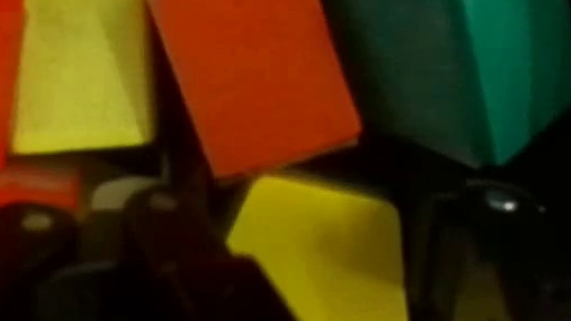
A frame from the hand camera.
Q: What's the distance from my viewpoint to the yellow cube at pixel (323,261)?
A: 15.1 cm
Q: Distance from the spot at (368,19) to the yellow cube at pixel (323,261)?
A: 4.4 cm
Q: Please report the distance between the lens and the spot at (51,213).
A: 11.6 cm
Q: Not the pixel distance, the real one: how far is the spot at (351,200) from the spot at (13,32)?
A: 6.6 cm
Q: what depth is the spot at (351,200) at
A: 15.0 cm
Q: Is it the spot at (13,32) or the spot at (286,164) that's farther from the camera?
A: the spot at (286,164)
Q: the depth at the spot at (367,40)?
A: 14.6 cm
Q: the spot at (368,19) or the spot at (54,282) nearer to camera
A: the spot at (54,282)
